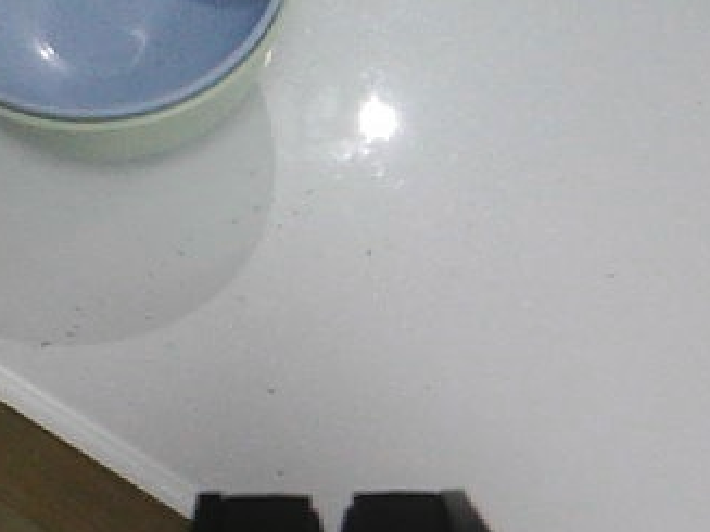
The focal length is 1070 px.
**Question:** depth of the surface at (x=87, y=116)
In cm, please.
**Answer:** around 33.6 cm

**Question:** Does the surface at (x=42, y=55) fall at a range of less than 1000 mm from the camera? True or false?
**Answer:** true

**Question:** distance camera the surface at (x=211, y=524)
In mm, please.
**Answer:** around 105 mm

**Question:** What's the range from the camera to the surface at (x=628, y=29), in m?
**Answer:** around 0.444 m

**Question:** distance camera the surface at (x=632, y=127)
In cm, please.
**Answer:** around 42.4 cm

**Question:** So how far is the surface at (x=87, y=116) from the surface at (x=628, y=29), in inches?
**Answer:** around 9.0 in

